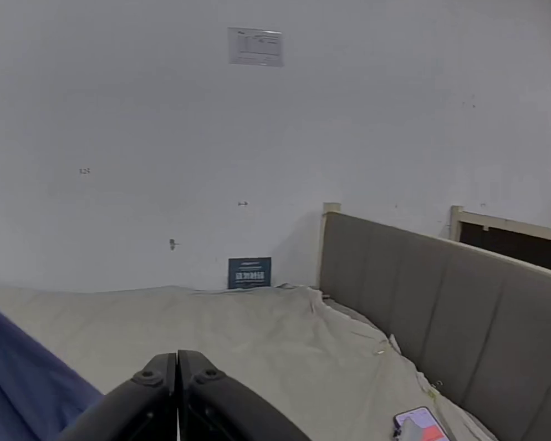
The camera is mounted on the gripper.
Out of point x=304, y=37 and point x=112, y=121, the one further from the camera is point x=304, y=37.
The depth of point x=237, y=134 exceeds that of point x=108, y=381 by 0.64 metres.
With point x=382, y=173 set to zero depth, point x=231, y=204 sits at -0.20 metres.
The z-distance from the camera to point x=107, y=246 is 1.07 metres.
